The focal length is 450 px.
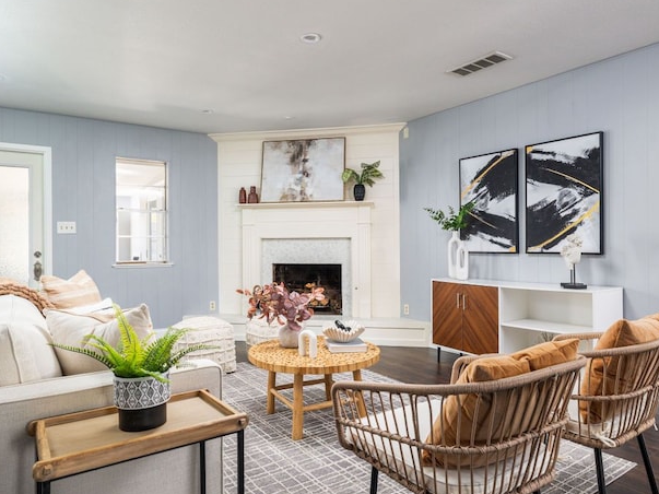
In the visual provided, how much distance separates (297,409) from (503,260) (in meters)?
2.64

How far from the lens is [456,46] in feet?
10.7

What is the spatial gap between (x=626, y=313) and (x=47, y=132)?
5709 millimetres

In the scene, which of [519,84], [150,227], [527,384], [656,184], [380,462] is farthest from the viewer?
[150,227]

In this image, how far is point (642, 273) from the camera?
3344 millimetres

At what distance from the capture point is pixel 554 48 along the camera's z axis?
3328mm

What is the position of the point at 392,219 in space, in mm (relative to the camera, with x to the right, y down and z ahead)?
(756, -332, 5378)

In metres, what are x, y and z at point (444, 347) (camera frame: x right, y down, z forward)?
(1.10, 0.96, 4.31)

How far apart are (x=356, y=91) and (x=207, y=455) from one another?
135 inches

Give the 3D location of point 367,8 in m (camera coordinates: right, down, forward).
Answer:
(0.23, -1.45, 2.73)

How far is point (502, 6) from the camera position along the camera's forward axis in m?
2.72

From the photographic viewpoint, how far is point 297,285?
570cm

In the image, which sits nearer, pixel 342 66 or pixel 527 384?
pixel 527 384

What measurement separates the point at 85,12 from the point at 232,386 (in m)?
2.77

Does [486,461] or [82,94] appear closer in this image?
[486,461]

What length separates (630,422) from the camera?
5.63 feet

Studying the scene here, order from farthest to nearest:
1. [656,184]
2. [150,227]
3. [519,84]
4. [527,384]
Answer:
[150,227], [519,84], [656,184], [527,384]

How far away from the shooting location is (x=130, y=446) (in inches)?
47.6

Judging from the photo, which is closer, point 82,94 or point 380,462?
point 380,462

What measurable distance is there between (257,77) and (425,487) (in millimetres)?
3416

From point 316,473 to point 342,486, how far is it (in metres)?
0.17

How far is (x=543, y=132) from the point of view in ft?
13.0

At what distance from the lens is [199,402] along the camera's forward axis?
61.2 inches
